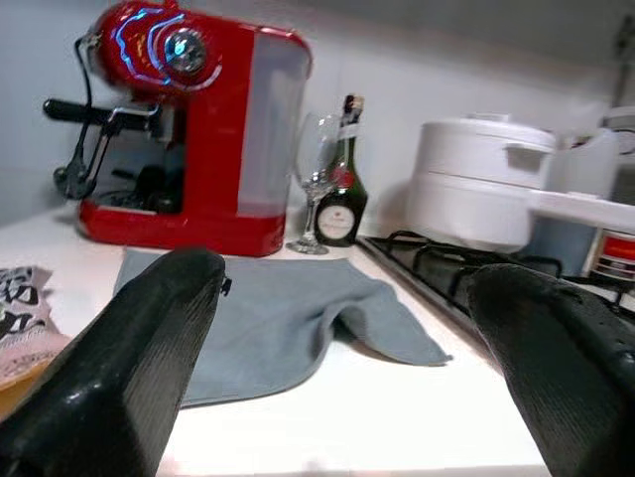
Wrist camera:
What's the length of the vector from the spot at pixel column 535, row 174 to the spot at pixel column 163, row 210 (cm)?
Estimated: 48.3 centimeters.
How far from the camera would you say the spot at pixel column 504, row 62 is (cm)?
The spot at pixel column 504, row 62 sits about 80.7 centimeters away.
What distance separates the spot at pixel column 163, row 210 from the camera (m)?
0.485 meters, roughly.
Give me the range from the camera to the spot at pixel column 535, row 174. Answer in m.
Looks like 0.530 meters.
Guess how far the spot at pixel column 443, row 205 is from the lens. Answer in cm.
The depth is 55.2 centimeters.
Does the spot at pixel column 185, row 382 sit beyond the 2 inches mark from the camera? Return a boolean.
true
